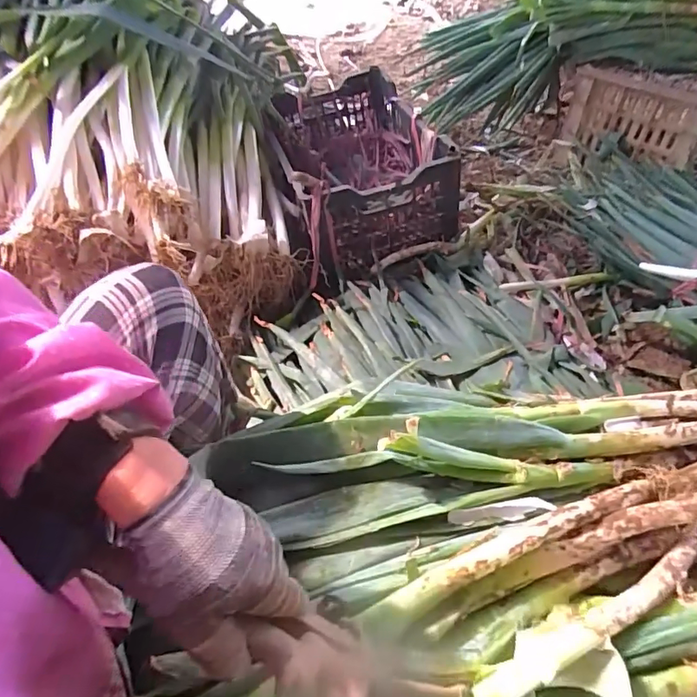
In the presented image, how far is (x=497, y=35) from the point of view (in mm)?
1184

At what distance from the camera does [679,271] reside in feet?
3.010

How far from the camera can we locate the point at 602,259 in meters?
1.039

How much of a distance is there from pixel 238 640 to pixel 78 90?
100.3 cm

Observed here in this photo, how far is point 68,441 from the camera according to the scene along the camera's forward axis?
315 millimetres

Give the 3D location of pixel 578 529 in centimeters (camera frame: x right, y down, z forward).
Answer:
(25.0, 19.4, 53.9)

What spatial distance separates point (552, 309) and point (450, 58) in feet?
2.624

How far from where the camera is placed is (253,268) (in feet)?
3.059

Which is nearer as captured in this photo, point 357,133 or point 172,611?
point 172,611

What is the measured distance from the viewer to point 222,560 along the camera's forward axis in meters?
0.307

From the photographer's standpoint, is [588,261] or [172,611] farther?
[588,261]

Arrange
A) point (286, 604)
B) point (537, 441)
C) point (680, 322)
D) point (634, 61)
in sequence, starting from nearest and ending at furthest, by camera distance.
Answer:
point (286, 604) < point (537, 441) < point (680, 322) < point (634, 61)

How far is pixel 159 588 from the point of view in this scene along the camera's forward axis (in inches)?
11.78

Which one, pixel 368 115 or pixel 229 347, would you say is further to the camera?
pixel 368 115

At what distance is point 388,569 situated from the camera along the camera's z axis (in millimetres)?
519

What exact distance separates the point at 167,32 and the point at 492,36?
773 millimetres

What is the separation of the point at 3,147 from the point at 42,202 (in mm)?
128

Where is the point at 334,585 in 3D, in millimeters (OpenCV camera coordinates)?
(-12, 230, 510)

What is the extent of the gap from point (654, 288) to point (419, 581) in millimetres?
838

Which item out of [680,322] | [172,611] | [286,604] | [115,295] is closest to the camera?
[172,611]

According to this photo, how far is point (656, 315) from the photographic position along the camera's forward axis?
90.7cm

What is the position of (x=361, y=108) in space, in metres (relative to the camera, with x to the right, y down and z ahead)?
(0.035, -0.630, 1.272)

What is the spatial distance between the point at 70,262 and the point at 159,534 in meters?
0.667
